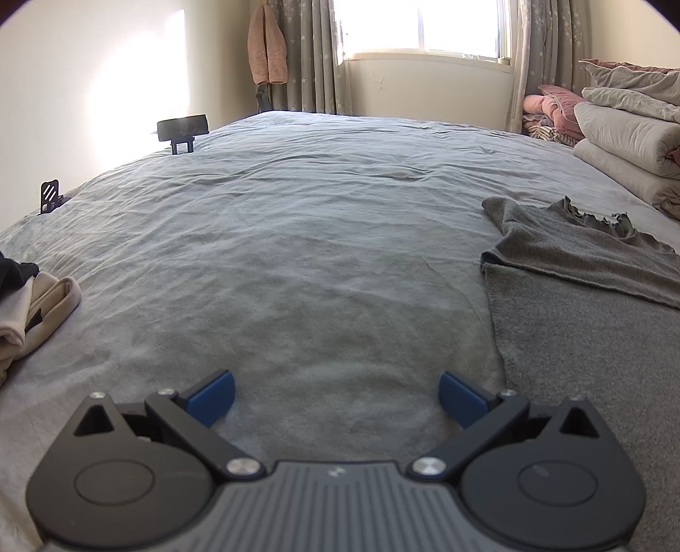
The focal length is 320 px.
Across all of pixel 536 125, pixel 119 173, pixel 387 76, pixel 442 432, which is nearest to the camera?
pixel 442 432

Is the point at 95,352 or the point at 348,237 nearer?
the point at 95,352

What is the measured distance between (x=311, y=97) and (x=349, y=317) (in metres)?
2.464

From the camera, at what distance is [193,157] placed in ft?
2.203

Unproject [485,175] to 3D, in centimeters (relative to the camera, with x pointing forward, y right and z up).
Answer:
(45.9, 25.0, 20.6)

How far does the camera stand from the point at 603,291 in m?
0.187

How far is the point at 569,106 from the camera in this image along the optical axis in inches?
45.49

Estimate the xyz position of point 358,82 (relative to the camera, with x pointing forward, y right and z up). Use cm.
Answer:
(203.6, 17.4, 167.0)

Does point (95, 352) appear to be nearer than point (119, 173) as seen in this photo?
Yes

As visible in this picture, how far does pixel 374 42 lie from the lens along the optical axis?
72.74 inches

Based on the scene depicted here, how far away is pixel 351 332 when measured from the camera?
17.2 centimetres

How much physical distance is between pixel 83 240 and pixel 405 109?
7.856ft

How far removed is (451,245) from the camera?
0.816 feet

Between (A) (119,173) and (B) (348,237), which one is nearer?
(B) (348,237)

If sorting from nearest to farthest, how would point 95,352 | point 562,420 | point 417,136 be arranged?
point 562,420 < point 95,352 < point 417,136

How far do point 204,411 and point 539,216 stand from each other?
1.159ft

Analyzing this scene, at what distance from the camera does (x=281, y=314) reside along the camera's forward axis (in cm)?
18.4

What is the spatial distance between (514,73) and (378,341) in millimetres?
2518

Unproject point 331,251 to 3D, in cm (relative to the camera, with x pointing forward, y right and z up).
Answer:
(24.5, -0.3, 3.7)

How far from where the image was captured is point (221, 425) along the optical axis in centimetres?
12.3

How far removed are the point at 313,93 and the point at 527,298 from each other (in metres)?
2.467

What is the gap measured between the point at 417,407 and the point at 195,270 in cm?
18.2

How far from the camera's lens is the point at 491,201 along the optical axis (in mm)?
305
